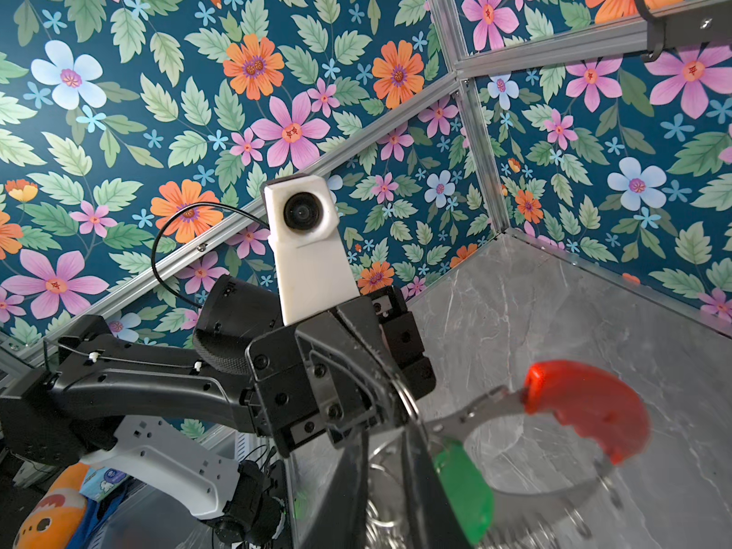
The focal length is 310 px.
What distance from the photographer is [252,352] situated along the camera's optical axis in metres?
0.169

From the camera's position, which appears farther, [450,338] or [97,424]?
[450,338]

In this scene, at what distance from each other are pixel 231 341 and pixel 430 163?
649 millimetres

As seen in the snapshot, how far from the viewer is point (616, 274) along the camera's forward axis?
0.580m

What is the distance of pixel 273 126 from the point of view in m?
0.614

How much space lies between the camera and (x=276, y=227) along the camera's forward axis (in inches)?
6.73

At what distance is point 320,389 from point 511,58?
0.605 m

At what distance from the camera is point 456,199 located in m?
0.811

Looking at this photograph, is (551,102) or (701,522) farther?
(551,102)

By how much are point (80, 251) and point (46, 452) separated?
0.415 m

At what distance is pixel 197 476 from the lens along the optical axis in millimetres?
443

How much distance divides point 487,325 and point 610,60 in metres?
0.454

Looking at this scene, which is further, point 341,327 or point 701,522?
point 701,522

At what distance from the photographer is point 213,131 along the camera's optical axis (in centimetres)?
58.8

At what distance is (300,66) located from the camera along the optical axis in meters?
0.588

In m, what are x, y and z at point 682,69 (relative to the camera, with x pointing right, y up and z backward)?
(0.377, 0.229, -0.338)

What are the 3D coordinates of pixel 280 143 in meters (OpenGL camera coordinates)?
(-0.172, 0.251, -0.630)

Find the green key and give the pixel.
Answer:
(463, 489)
